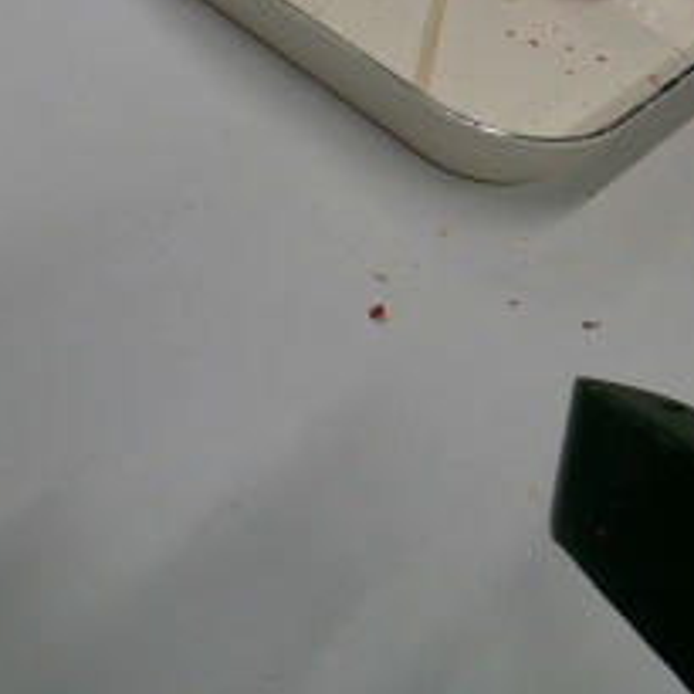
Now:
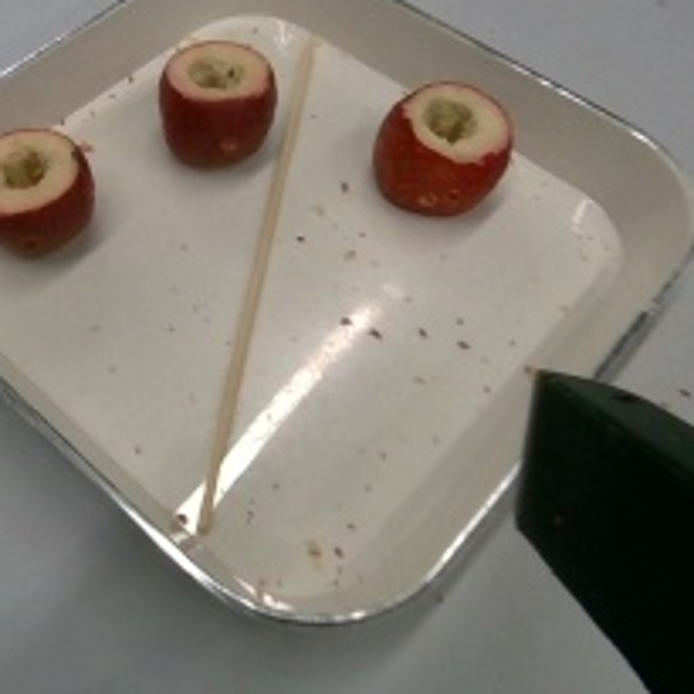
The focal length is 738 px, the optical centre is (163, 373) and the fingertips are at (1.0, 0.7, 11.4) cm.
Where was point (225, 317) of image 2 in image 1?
[418, 17]
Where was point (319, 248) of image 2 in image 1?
out of view
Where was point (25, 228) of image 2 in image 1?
out of view
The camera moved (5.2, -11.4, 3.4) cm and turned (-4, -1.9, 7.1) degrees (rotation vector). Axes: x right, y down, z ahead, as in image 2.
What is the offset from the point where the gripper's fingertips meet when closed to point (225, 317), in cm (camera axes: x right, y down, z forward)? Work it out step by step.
In image 1: (418, 17)
Lens distortion: small
Corrected for the turn = (418, 17) rotated by (4, 1.9, -7.1) degrees = (404, -86)
Shift in y = -86 - 317 = -403 px
Pixels from centre = -86 - 373 = -459 px
Depth = (focal length * move down - pixels from centre * move ahead) / shift = (738 * (-11.4) - (-459) * 3.4) / (-403) = (-8413.2 - (-1560.6)) / (-403) = -6852.6 / (-403) = 17.0 cm
Right of the camera = (x - centre x) * depth / focal length = (225 - 163) * 17.0 / 738 = 1.4 cm
Down from the camera = (y - centre y) * depth / focal length = (317 - 373) * 17.0 / 738 = -1.3 cm
From the fingertips = (right, down, depth) - fingertips = (1.4, -1.3, 17.0) - (1.0, 0.7, 11.4) = (0.4, -2.0, 5.6) cm
Between the fingers? no
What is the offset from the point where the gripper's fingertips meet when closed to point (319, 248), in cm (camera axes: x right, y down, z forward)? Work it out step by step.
In image 1: out of view, so can't triangulate
Estimated depth ≈ 17.7 cm
Right of the camera = (x - centre x) * depth / focal length = (319 - 163) * 17.7 / 738 = 3.7 cm
Down from the camera = (y - centre y) * depth / focal length = (248 - 373) * 17.7 / 738 = -3.0 cm
From the fingertips = (right, down, depth) - fingertips = (3.7, -3.0, 17.7) - (1.0, 0.7, 11.4) = (2.7, -3.7, 6.3) cm
Between the fingers? no
